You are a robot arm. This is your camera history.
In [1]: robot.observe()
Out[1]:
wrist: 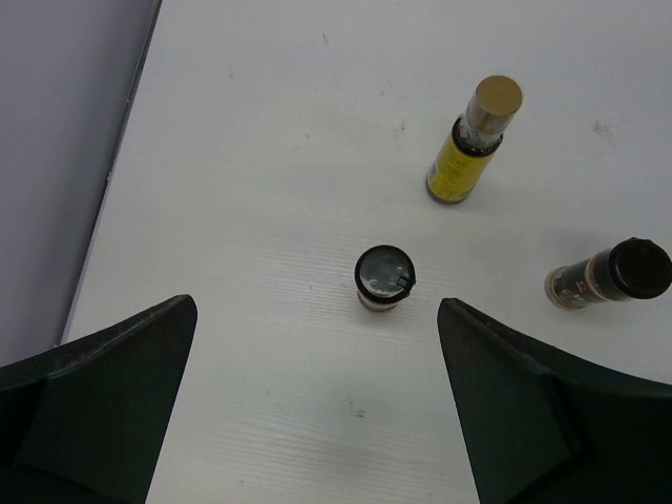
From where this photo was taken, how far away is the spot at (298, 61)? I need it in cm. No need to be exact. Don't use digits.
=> forty-three centimetres
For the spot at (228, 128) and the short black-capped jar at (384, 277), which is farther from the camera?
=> the spot at (228, 128)
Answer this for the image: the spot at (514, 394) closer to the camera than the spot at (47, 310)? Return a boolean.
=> true
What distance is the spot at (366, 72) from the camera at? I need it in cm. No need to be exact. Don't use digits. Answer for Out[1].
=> forty-two centimetres
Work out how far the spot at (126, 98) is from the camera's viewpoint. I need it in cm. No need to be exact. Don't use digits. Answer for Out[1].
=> forty-seven centimetres
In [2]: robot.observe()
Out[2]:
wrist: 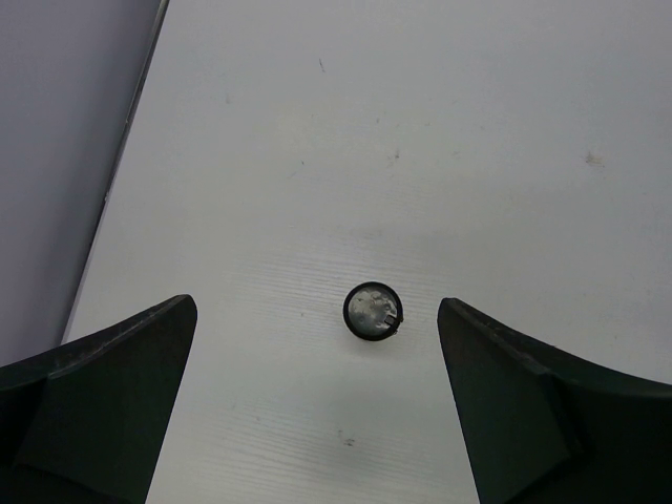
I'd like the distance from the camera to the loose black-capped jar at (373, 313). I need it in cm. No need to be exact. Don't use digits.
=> twenty-eight centimetres
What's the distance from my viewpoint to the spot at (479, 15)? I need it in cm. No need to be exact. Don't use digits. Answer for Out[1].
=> forty-three centimetres
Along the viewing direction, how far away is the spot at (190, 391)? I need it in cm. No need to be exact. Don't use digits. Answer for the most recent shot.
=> thirty-seven centimetres
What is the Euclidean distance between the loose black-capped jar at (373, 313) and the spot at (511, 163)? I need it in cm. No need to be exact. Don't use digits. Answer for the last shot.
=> twenty-four centimetres
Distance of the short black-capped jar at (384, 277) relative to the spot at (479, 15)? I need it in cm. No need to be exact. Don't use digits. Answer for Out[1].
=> thirty-four centimetres
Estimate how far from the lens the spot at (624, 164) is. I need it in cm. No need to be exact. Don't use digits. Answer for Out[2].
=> forty centimetres
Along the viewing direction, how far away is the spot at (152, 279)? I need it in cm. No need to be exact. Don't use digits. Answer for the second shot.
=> forty centimetres
